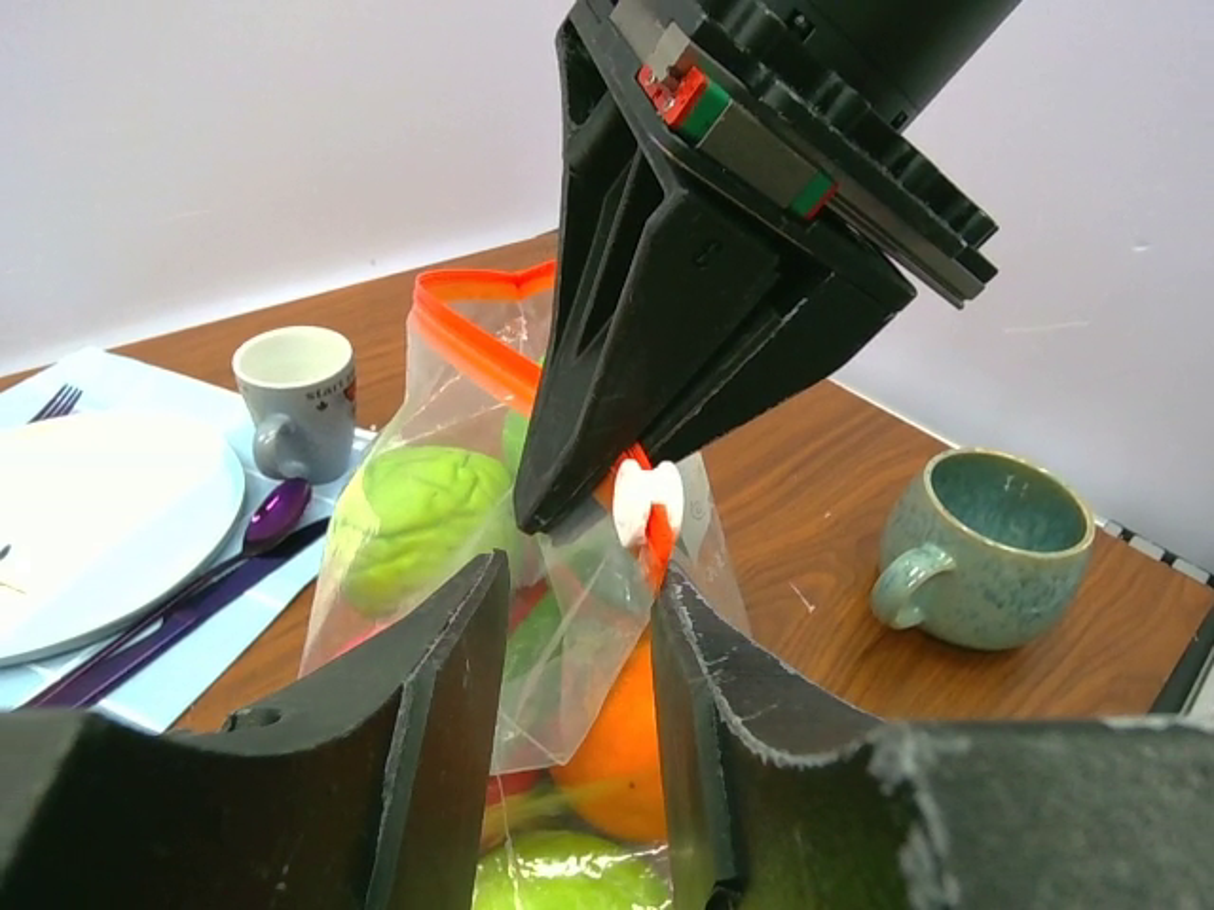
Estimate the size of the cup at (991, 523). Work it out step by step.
Real size ≈ 11.8 cm
Opposite edges: (960, 645), (1009, 456)
Size in pixels = √((1009 − 960)² + (645 − 456)²) = 195 px
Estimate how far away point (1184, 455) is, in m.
0.528
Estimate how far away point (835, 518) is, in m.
0.510
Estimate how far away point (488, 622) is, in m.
0.122
